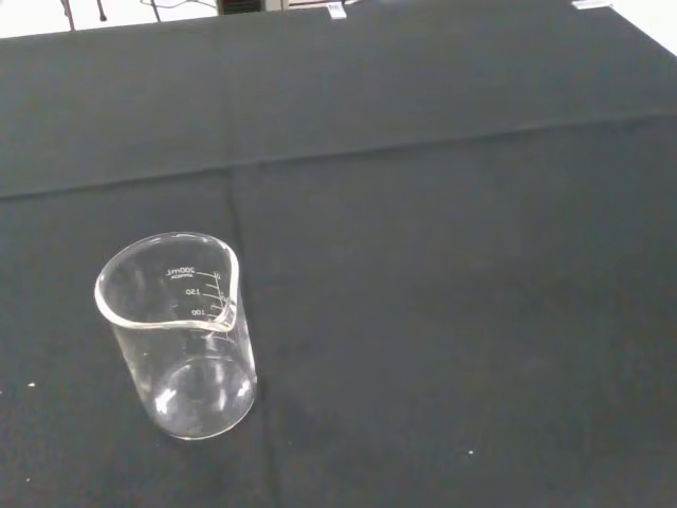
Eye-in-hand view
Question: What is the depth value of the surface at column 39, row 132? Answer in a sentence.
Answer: The z-distance from the camera to the surface at column 39, row 132 is 23.4 in.

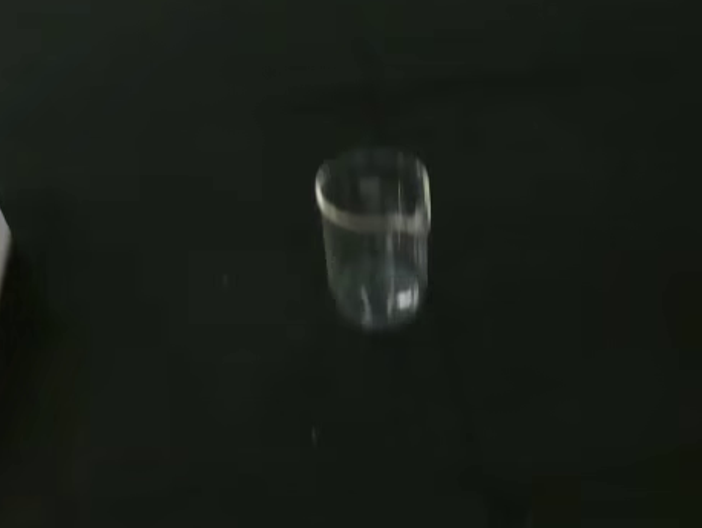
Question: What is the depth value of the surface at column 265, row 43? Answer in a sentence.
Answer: The z-distance from the camera to the surface at column 265, row 43 is 31.9 in.

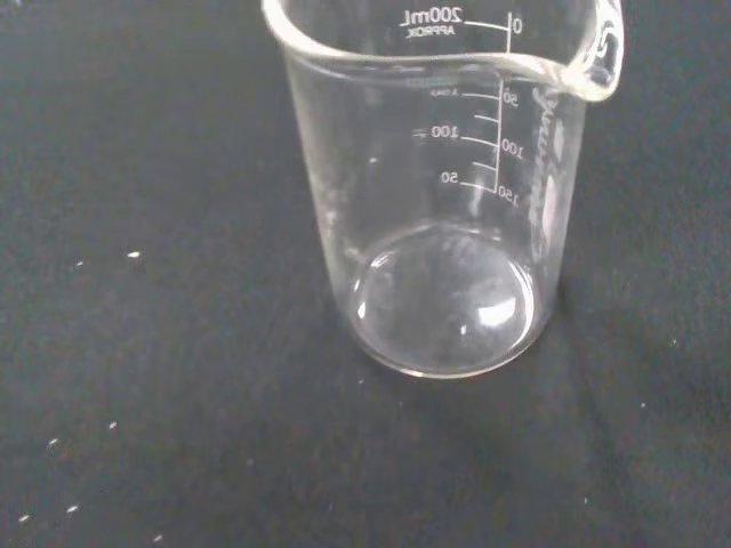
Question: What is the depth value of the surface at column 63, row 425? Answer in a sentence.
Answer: The z-distance from the camera to the surface at column 63, row 425 is 7.7 in.

